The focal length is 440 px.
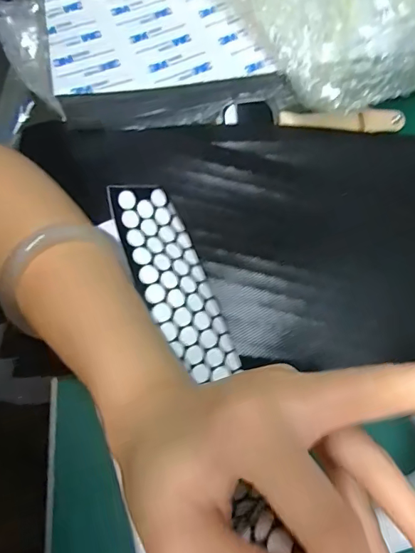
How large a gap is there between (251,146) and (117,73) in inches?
3.77

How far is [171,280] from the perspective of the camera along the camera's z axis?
24.6 centimetres

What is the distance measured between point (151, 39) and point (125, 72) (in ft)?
0.105

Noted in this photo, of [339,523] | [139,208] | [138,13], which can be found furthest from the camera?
[138,13]

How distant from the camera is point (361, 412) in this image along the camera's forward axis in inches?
4.85

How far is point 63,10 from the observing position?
31.4 centimetres

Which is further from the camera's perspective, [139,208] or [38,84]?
[38,84]

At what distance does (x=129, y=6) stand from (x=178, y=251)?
182 mm

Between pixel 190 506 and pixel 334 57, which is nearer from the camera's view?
pixel 190 506

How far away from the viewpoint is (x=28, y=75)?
326 millimetres

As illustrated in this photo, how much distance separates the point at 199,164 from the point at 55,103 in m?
0.113

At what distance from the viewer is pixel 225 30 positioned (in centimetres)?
30.3

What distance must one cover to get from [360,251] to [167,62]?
0.604ft

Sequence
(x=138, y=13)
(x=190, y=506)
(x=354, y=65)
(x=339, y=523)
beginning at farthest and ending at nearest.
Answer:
(x=138, y=13), (x=354, y=65), (x=190, y=506), (x=339, y=523)

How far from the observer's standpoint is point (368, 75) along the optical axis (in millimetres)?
275

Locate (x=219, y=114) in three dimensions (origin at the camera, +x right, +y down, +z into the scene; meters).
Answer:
(0.010, -0.112, 0.309)

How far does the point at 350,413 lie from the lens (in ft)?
0.407

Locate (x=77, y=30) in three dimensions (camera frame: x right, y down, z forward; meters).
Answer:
(-0.082, -0.162, 0.308)

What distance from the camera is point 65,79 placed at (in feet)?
0.954

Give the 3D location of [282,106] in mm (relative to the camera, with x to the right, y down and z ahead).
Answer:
(54, -120, 307)

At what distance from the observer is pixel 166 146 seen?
0.306 m

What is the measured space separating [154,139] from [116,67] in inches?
1.92
